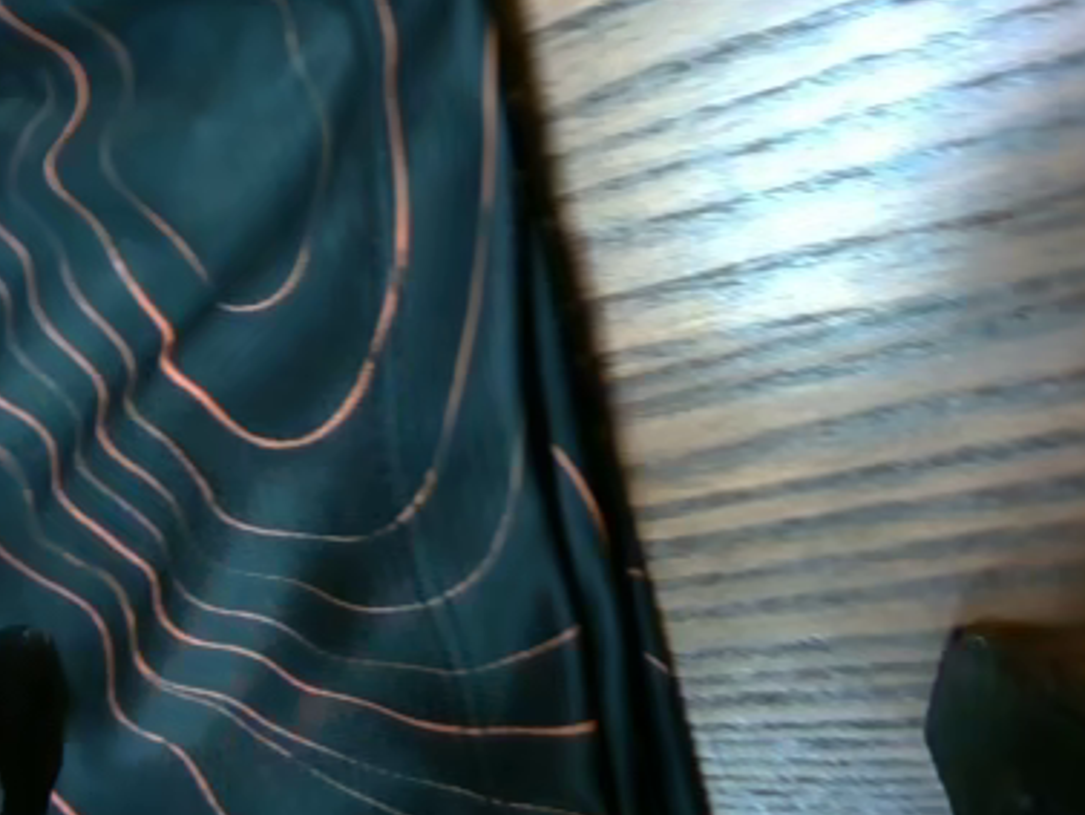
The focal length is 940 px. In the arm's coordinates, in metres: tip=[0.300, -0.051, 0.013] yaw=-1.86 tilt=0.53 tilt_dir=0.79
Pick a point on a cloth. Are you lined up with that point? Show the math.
Cloth: at (82, 355)
Going straight down, the gripper lands at: (572, 600)
Error right in the picture: about -0.083 m
Error up in the picture: about 0.021 m
Picture right, in the arm's axes = (cos(yaw), sin(yaw)) = (cos(-1.86), sin(-1.86)) = (-0.285, -0.958)
Picture up, in the arm's axes = (-sin(yaw), cos(yaw)) = (0.958, -0.285)
Move = error right * picture right + error up * picture up = -0.083 * (-0.285, -0.958) + 0.021 * (0.958, -0.285) = (0.044, 0.074) m
Goal = tip + move = (0.300, -0.051) + (0.044, 0.074) = (0.344, 0.023) m
Distance to move = sqrt(0.044^2 + 0.074^2) = 0.086 m
Lined up (within 0.02 m)? 0.086 >= 0.02, so no
